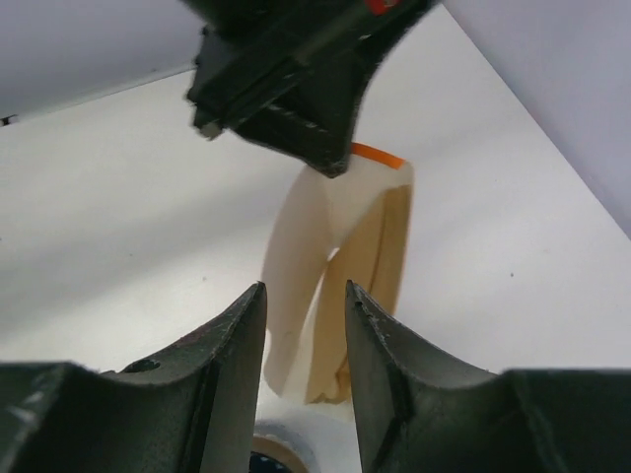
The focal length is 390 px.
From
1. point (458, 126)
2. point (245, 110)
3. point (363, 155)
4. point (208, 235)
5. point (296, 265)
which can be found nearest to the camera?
point (245, 110)

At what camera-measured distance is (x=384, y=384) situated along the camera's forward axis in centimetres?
7.4

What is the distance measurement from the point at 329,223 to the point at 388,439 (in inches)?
7.28

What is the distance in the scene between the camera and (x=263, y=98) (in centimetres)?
14.7

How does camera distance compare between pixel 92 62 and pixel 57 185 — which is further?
pixel 92 62

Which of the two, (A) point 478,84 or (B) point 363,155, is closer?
(B) point 363,155

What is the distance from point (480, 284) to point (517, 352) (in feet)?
0.263

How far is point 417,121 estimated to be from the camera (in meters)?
0.519

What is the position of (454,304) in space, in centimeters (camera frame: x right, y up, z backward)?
(15.3, -7.1, -42.7)

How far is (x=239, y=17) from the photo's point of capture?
0.124 m

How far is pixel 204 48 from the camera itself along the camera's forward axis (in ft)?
0.497

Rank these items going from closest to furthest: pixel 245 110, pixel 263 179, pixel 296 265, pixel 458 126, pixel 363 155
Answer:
pixel 245 110 → pixel 363 155 → pixel 296 265 → pixel 263 179 → pixel 458 126

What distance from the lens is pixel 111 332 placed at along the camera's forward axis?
39.8 centimetres

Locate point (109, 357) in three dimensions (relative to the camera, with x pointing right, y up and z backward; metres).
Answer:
(-0.209, -0.119, -0.389)

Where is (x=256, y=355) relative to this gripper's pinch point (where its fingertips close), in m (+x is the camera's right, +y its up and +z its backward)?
(-0.014, -0.015, 0.031)

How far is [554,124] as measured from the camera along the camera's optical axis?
512mm

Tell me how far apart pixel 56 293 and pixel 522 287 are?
1.688ft

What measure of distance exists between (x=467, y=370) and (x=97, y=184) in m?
0.496

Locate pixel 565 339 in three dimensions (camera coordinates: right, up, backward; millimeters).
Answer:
(273, -109, -417)

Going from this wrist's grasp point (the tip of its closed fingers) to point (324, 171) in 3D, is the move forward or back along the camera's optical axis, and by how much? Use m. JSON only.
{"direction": "forward", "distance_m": 0.068}

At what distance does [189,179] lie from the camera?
1.541ft

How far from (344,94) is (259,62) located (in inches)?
2.02

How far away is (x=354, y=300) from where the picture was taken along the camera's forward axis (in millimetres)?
124

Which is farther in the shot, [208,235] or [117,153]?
[117,153]

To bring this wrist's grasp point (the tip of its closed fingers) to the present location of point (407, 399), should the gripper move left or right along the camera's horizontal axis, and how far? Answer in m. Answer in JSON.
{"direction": "right", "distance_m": 0.018}

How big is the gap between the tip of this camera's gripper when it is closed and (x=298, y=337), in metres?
0.126

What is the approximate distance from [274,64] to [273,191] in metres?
0.342
